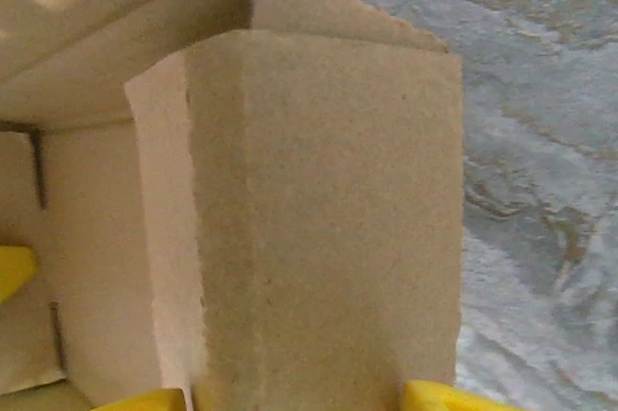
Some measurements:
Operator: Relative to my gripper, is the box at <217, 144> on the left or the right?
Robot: left
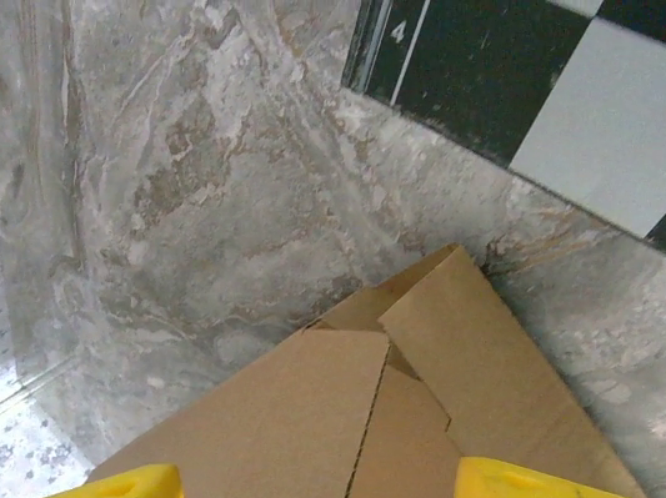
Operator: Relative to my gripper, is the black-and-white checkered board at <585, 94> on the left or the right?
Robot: right
